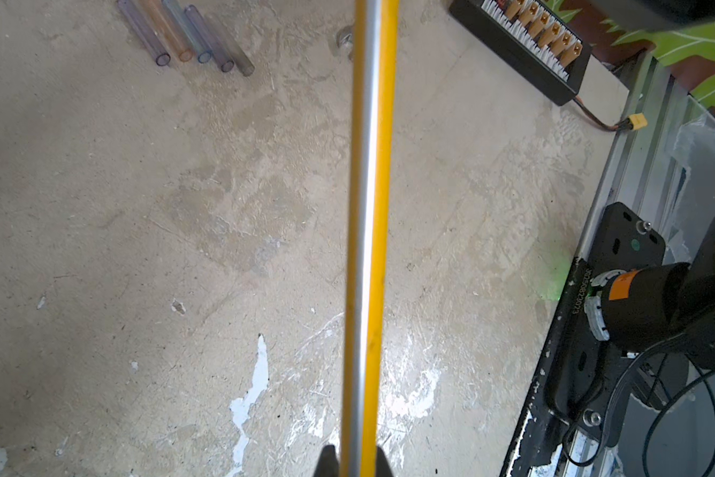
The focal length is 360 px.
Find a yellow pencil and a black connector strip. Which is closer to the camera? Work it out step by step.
Yellow pencil: at (373, 197), depth: about 6.0 cm
Black connector strip: at (520, 31), depth: about 33.5 cm
Compare the depths: 6.0 < 33.5
Closer: yellow pencil
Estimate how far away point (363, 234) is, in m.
0.061
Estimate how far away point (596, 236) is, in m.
0.339
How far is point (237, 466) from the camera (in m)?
0.217
